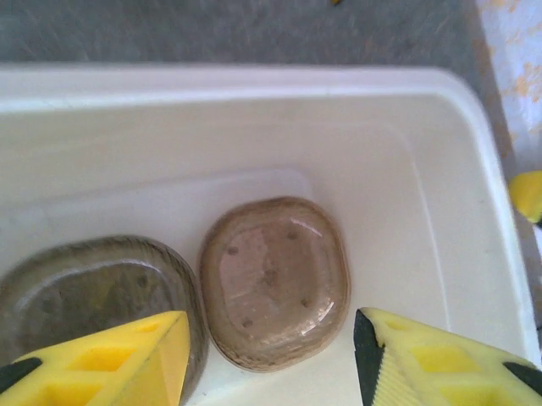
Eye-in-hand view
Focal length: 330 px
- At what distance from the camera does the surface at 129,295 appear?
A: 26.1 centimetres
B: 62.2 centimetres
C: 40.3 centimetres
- A: 26.1 centimetres
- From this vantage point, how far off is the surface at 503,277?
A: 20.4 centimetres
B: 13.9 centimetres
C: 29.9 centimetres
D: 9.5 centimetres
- A: 20.4 centimetres
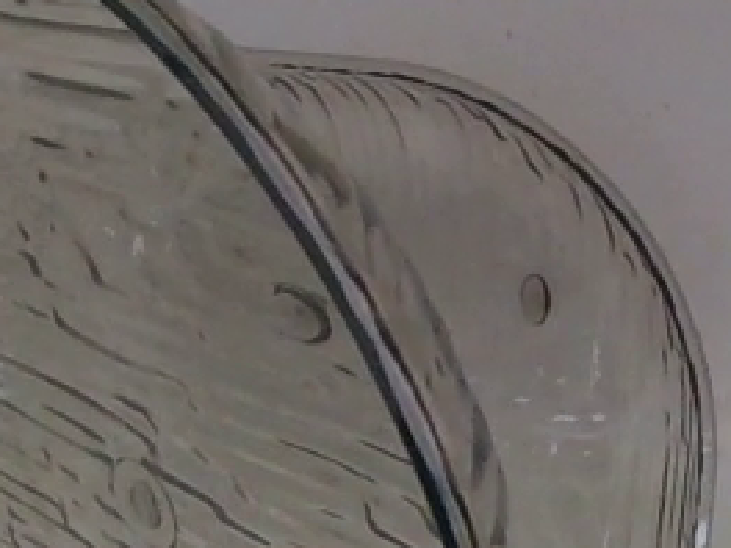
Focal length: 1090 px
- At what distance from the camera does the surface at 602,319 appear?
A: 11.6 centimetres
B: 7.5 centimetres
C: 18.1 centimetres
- C: 18.1 centimetres
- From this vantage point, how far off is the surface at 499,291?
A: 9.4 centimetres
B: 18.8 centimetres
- B: 18.8 centimetres
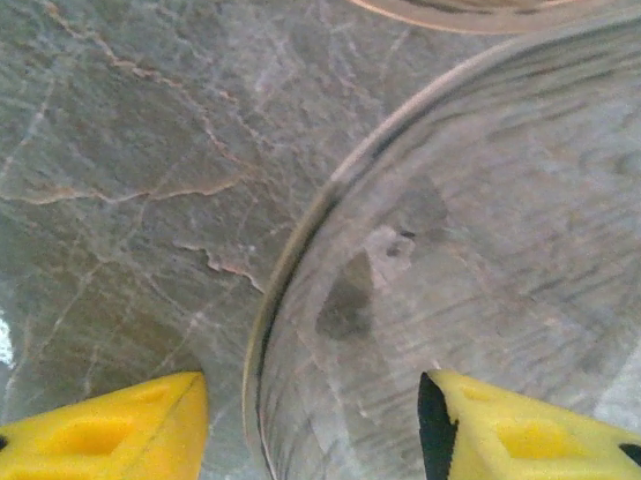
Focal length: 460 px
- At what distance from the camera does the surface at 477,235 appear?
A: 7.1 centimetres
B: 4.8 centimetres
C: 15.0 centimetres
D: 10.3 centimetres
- D: 10.3 centimetres
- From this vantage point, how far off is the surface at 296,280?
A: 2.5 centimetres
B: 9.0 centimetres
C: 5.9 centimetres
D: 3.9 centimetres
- B: 9.0 centimetres
